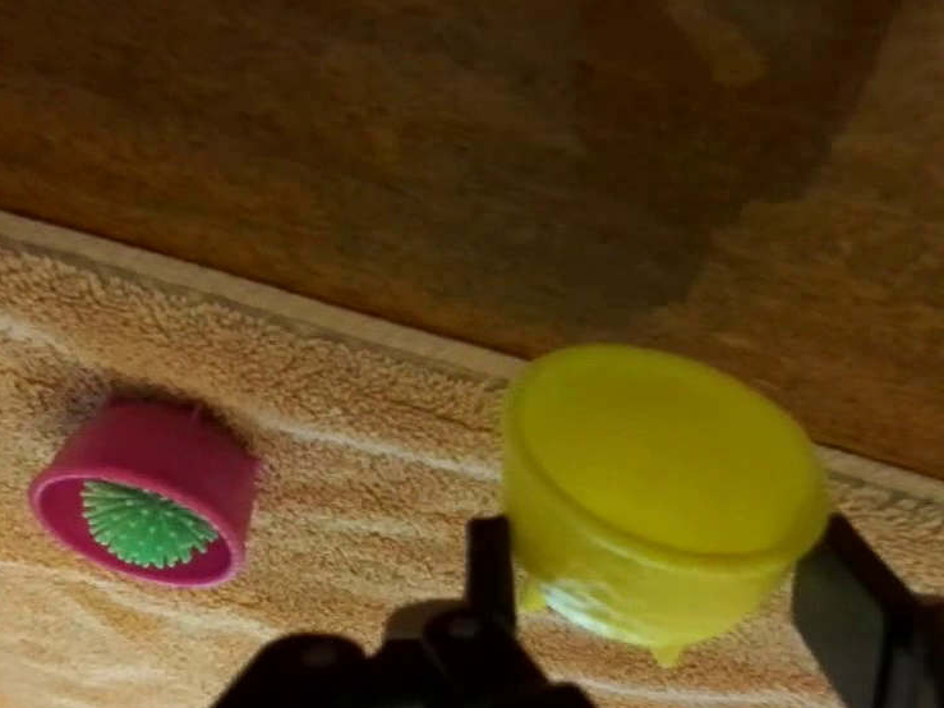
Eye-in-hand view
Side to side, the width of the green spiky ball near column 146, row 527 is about 0.036 meters.
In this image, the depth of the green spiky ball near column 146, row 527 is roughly 0.266 meters.
